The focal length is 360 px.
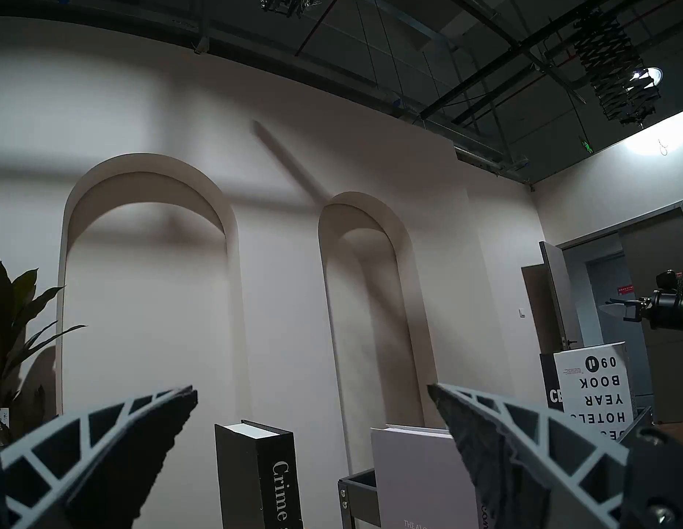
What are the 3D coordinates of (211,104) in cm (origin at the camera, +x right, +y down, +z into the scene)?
(-72.8, -91.6, 196.5)

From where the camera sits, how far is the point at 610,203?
375.5cm

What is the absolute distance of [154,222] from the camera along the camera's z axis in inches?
69.61

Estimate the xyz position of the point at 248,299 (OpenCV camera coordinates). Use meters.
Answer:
(-0.458, 0.164, 1.725)

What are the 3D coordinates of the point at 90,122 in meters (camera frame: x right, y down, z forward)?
(-1.187, -0.694, 1.540)

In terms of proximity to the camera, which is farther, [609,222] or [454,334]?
[609,222]

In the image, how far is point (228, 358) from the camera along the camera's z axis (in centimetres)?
176.1

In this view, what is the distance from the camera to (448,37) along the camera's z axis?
4.439m

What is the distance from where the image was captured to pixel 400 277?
263.1cm

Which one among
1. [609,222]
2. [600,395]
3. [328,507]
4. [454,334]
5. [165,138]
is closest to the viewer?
[600,395]

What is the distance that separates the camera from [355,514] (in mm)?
553

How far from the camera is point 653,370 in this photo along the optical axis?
3.273 metres

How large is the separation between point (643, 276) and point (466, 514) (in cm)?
445.5

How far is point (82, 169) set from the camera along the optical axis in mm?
1456

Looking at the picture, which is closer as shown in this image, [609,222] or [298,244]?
[298,244]

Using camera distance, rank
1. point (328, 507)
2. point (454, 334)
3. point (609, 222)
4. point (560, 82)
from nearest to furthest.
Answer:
point (328, 507), point (454, 334), point (560, 82), point (609, 222)

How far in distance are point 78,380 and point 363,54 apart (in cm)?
462.2

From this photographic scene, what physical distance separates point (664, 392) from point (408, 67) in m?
4.912

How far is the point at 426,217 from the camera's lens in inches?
108.34

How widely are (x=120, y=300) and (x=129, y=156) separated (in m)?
0.699

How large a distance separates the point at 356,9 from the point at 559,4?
3.238 metres

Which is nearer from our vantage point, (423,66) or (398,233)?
(398,233)

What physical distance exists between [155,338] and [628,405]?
1755 millimetres
